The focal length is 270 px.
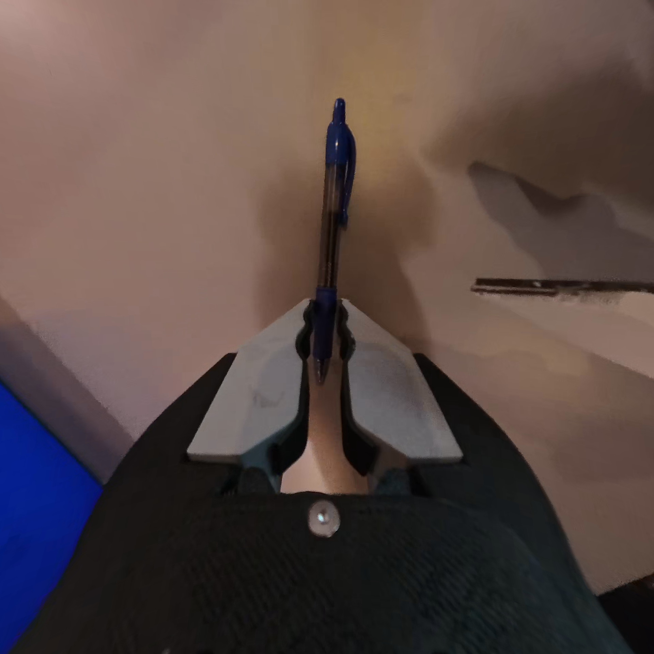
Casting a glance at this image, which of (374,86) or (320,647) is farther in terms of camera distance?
(374,86)

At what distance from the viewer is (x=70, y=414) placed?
192 millimetres

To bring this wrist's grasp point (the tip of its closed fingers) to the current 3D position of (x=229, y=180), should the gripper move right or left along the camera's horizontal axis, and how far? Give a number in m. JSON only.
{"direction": "left", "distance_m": 0.053}

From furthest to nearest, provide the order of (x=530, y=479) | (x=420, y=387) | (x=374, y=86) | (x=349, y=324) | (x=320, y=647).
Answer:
(x=374, y=86) > (x=349, y=324) > (x=420, y=387) > (x=530, y=479) > (x=320, y=647)

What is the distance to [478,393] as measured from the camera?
164mm

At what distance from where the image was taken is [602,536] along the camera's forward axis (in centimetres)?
17.9

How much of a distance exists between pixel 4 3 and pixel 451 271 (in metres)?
0.266

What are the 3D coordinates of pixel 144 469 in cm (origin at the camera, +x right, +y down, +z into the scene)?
(-4.0, 3.2, 6.1)

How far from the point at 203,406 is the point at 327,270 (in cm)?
9.2

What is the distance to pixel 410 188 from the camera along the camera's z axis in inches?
5.62

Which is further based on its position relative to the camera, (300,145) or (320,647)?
(300,145)

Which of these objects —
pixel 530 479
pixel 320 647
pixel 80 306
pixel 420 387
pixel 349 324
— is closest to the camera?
pixel 320 647

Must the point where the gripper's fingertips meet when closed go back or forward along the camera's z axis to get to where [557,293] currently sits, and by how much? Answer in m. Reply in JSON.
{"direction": "back", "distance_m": 0.096}

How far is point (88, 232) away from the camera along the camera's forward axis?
162mm

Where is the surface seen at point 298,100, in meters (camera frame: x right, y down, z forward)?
(-0.014, -0.114, 0.138)

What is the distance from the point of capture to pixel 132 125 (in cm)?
14.7

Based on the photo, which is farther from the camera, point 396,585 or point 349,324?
point 349,324

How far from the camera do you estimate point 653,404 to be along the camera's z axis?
0.157 metres

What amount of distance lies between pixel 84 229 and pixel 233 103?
113 mm

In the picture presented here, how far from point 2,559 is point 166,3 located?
28.9 cm

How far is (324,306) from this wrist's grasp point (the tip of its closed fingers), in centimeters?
0.9

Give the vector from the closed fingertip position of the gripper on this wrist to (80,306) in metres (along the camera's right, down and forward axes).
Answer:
(-0.155, 0.002, 0.020)

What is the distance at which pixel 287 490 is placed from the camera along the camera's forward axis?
192mm

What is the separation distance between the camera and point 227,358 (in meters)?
0.093

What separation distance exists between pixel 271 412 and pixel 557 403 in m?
0.176

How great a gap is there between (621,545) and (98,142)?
401mm

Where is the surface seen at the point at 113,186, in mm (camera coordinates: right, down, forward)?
(-121, -79, 155)
